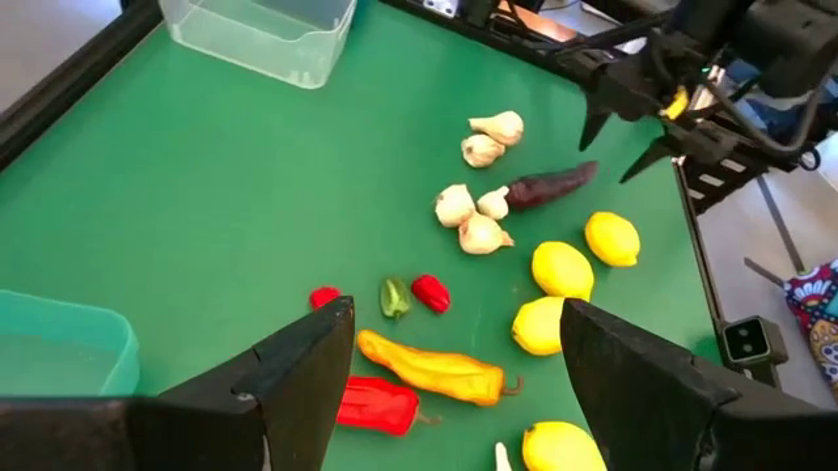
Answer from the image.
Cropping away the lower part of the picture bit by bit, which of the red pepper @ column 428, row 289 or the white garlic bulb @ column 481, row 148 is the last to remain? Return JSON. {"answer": "the white garlic bulb"}
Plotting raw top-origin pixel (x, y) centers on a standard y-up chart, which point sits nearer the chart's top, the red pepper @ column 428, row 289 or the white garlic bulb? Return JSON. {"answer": "the red pepper"}
